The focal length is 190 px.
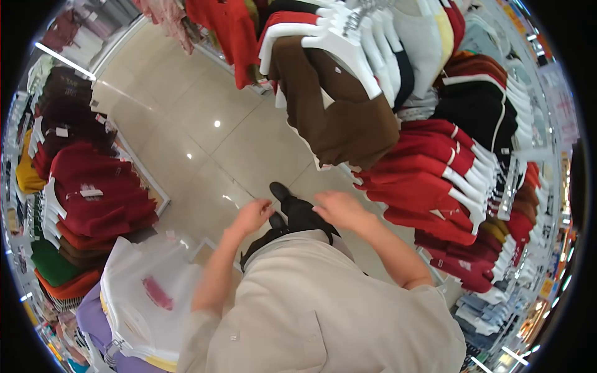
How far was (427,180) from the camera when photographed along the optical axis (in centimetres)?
42.9

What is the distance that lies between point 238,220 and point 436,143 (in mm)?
541

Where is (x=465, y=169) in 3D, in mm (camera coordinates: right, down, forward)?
(458, -47, 358)

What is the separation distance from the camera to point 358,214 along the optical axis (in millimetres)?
395

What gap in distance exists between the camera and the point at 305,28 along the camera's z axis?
320 millimetres

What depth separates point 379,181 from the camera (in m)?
0.61

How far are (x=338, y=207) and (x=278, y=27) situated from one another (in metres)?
0.47

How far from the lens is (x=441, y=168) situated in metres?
0.38

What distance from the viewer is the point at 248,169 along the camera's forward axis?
1.45 metres

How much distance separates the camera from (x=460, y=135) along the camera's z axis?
14.53 inches

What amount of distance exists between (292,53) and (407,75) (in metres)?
0.32

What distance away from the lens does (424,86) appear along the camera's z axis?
0.39 metres

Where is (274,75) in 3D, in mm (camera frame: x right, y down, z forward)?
(-63, -357, 540)

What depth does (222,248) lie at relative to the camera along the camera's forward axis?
0.39 meters

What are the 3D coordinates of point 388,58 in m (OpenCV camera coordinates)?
(0.236, -0.321, 0.355)
